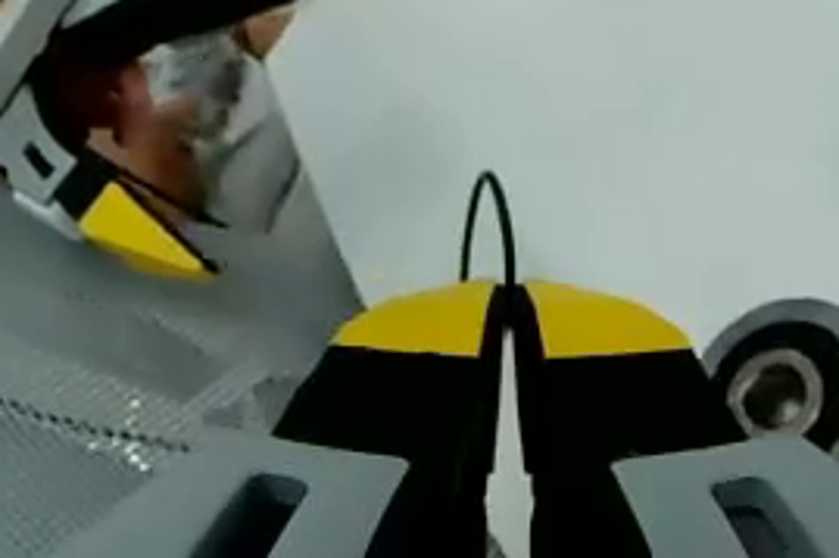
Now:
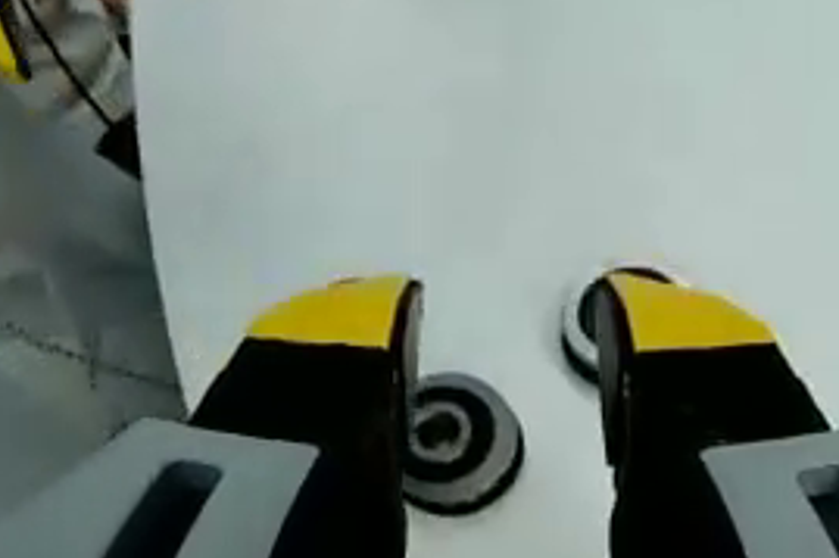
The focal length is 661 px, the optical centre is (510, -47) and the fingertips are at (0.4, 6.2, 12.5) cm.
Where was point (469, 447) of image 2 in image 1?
[821, 404]
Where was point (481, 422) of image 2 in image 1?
[825, 361]
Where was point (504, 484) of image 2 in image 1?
out of view
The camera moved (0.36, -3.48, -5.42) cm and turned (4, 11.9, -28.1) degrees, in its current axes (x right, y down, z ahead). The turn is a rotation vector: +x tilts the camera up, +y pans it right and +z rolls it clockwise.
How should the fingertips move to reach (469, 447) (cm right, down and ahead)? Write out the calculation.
Match in image 1: (821, 404)
Lens distortion: too large to triangulate
Estimated depth: about 14.0 cm
Right of the camera: about -1.1 cm
Down from the camera: about 13.2 cm
Offset = (right, down, depth) - fingertips = (-1.1, 13.2, 14.0) - (0.4, 6.2, 12.5) = (-1.5, 7.0, 1.5) cm
Between the fingers? no
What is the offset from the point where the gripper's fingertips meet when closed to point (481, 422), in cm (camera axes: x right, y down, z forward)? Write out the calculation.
Match in image 1: (825, 361)
Lens distortion: too large to triangulate
Estimated depth: about 14.7 cm
Right of the camera: about -0.8 cm
Down from the camera: about 12.8 cm
Offset = (right, down, depth) - fingertips = (-0.8, 12.8, 14.7) - (0.4, 6.2, 12.5) = (-1.2, 6.6, 2.2) cm
Between the fingers? no
